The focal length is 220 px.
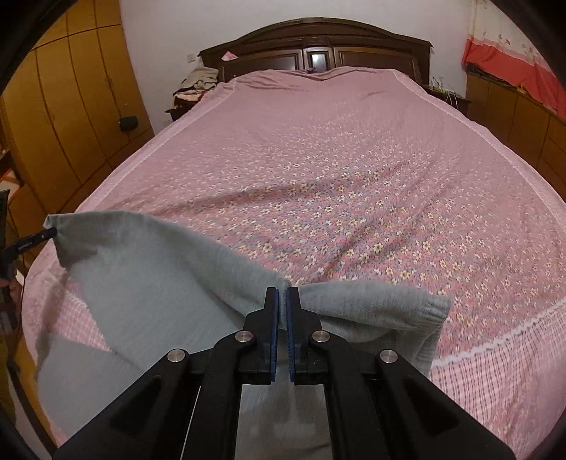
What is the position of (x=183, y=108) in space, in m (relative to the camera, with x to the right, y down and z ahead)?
(-0.942, -1.258, 1.672)

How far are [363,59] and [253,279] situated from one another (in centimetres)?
234.5

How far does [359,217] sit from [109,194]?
66.0cm

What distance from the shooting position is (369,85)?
1.114 meters

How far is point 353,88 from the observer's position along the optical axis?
1.028m

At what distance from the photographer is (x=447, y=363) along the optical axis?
0.133m

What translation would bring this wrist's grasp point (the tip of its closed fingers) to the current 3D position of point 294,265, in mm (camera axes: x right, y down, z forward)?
(13, -8, 111)

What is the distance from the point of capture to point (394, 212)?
25.8 centimetres

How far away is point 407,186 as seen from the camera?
0.914 ft

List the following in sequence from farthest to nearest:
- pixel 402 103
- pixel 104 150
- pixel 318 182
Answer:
pixel 104 150 → pixel 402 103 → pixel 318 182

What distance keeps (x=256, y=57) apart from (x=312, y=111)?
169.5 cm

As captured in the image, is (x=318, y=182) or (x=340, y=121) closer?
(x=318, y=182)

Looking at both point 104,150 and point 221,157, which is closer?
point 221,157

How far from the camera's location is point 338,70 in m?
1.427

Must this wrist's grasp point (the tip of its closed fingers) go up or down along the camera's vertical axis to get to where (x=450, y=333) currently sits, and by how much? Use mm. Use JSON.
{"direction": "down", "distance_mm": 54}

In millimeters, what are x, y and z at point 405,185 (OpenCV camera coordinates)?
(184, -80, 281)

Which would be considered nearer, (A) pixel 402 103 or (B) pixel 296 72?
(A) pixel 402 103

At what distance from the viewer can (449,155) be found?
33.7cm

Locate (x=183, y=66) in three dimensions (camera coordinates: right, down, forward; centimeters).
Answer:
(-108.4, -192.0, 167.1)

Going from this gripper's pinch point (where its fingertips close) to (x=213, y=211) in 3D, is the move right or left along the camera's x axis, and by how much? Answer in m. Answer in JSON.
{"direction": "left", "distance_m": 0.104}

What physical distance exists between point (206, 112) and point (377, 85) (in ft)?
3.656

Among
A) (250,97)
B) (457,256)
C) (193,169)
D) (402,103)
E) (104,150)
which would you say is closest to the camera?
(457,256)

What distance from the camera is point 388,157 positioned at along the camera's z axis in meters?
0.345

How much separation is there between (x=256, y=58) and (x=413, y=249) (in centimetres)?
233.1

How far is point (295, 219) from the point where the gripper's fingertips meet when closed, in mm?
165

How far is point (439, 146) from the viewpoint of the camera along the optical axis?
0.374m

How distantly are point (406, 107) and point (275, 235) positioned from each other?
0.853m
